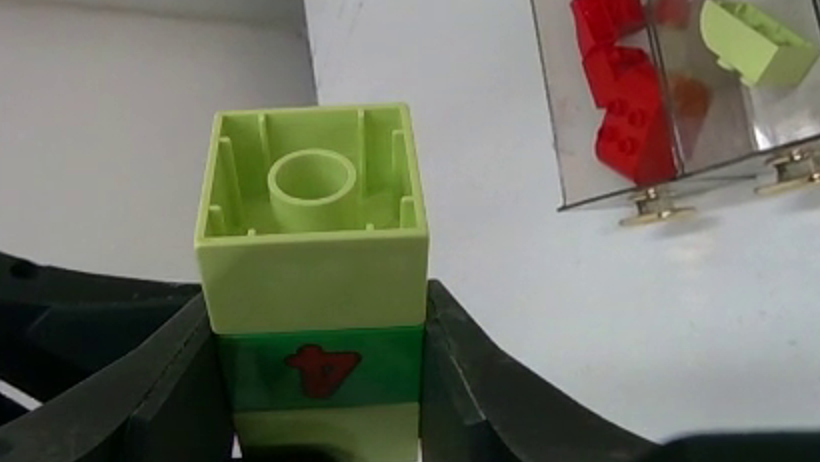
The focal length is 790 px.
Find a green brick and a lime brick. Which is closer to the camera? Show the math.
Green brick: at (311, 241), depth: about 10.9 cm
Lime brick: at (361, 435), depth: about 13.6 cm
Depths: 10.9 < 13.6
Answer: green brick
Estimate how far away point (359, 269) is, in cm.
11.3
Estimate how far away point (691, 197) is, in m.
0.428
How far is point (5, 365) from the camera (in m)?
0.190
